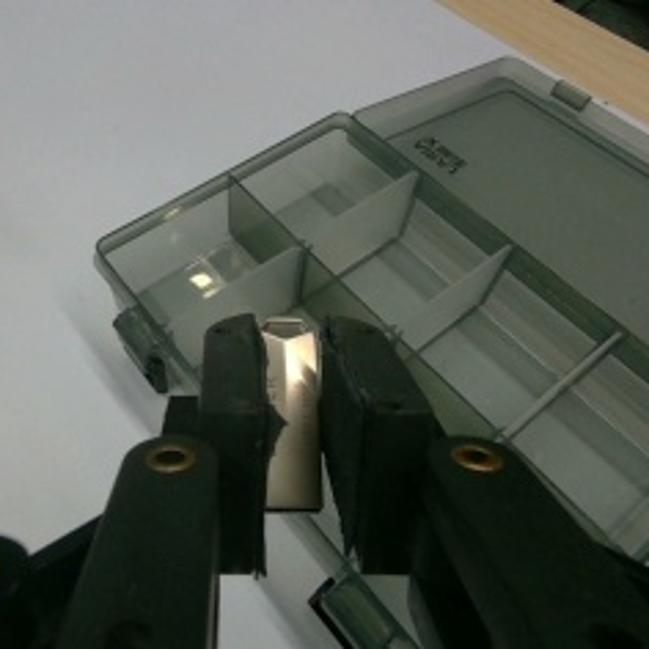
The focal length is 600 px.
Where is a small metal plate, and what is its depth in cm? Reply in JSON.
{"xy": [290, 413], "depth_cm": 9.4}
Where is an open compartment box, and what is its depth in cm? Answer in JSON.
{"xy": [537, 295], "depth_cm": 23.3}
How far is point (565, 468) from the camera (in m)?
0.22
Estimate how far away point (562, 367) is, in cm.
24.2
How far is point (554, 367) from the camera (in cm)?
24.4
